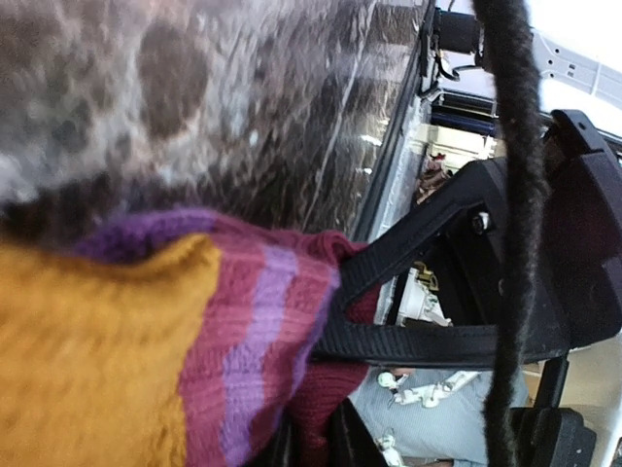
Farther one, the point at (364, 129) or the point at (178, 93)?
point at (364, 129)
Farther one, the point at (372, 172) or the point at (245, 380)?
point at (372, 172)
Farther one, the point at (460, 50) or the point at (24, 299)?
point at (460, 50)
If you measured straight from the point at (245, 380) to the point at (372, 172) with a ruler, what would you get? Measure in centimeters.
16.5
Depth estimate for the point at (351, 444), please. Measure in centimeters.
6.3
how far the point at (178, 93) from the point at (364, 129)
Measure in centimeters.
12.9
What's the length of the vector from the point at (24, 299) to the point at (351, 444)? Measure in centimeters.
6.7
